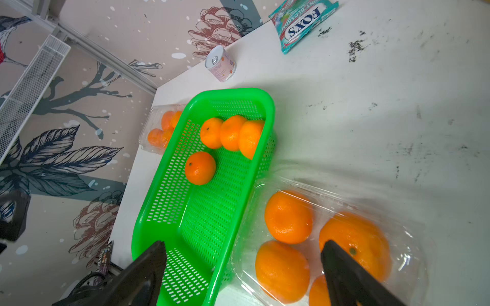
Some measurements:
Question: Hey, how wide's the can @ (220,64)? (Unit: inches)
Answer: 3.6 in

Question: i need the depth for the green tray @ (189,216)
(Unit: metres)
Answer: 0.437 m

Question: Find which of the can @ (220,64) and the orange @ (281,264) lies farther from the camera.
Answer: the can

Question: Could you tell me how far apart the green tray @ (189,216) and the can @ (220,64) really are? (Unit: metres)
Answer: 0.399 m

